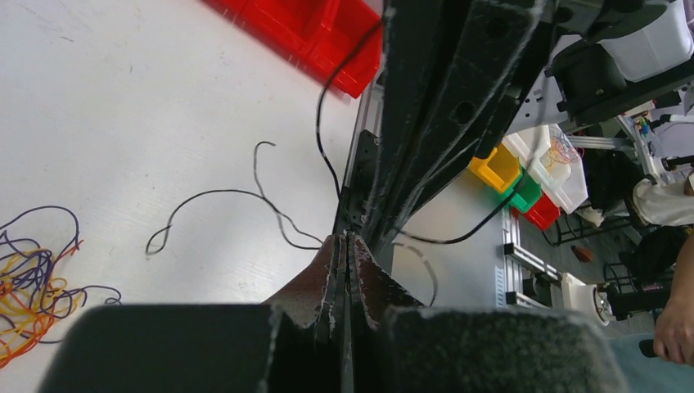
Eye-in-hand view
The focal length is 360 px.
Say the depth of the spot at <71, 19>.
=> 0.426 m
What's the distance to the spot at <399, 242> from the camera position?
=> 0.681 m
What's the depth of the spot at <553, 128> in this frame?
=> 0.959 m
Let me know whether the spot at <209, 132> is farther from the camera than 0.8 m. Write 1 for yes and 0 for no.
=> 0
How do the spot at <394, 198> and the spot at <322, 220> compare, which is closer to the camera?
=> the spot at <394, 198>
How far off is the spot at <461, 193> from whoever took this picture?
=> 0.882 m
